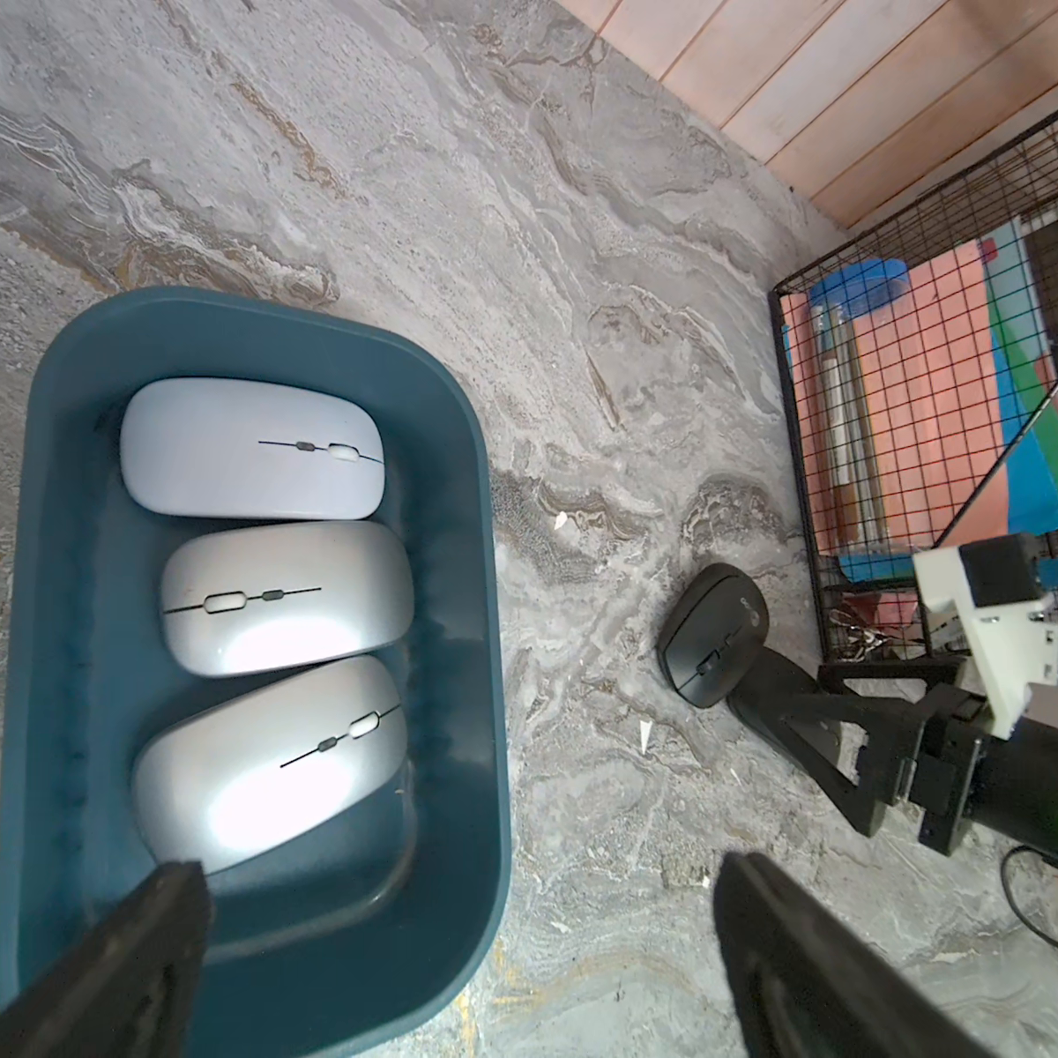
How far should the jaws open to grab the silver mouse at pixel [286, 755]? Approx. 5.7 centimetres
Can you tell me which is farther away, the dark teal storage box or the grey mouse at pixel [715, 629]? The grey mouse
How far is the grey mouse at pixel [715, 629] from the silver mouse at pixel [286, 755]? Approx. 26.3 centimetres
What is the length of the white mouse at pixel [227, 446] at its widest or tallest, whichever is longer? Approx. 10.9 centimetres
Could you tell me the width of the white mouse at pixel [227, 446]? Approx. 5.6 centimetres
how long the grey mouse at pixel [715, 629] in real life Approx. 8.5 centimetres
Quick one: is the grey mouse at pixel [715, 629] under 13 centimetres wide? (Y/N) Y
